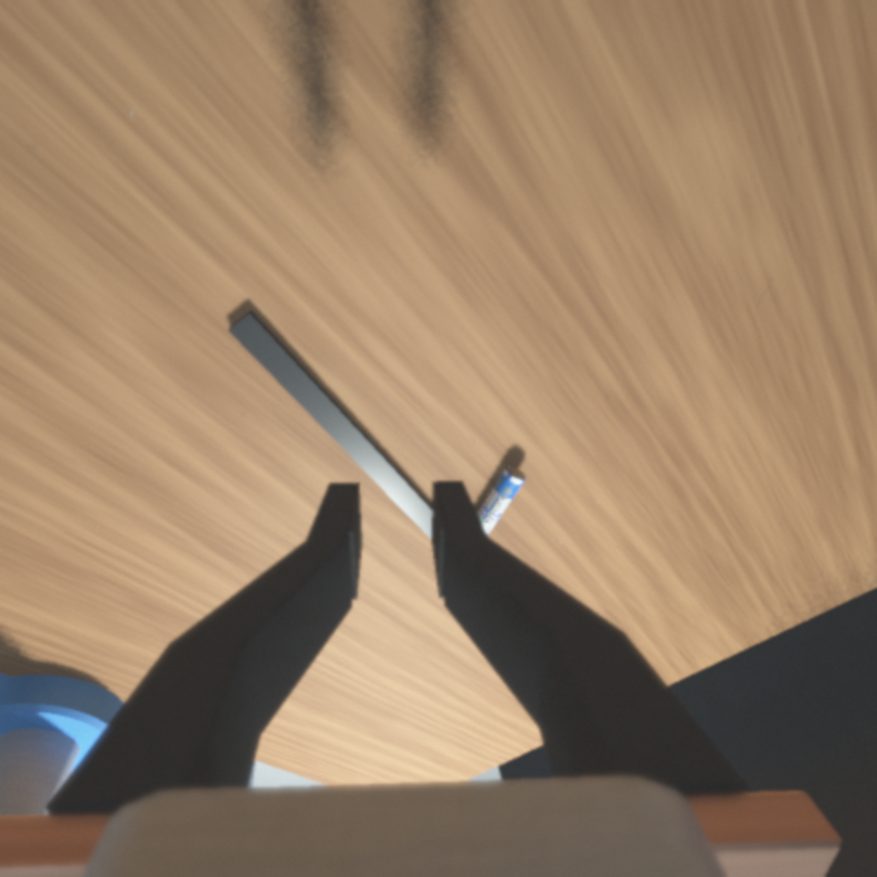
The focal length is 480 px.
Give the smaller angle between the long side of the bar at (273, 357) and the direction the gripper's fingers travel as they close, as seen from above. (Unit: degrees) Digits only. 56
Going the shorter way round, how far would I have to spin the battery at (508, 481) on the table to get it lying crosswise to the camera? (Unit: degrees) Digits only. 65
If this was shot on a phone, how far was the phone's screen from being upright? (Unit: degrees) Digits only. 55
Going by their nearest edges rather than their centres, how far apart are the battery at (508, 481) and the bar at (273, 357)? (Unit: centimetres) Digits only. 0.6
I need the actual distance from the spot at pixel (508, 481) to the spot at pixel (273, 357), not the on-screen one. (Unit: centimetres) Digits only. 12.1
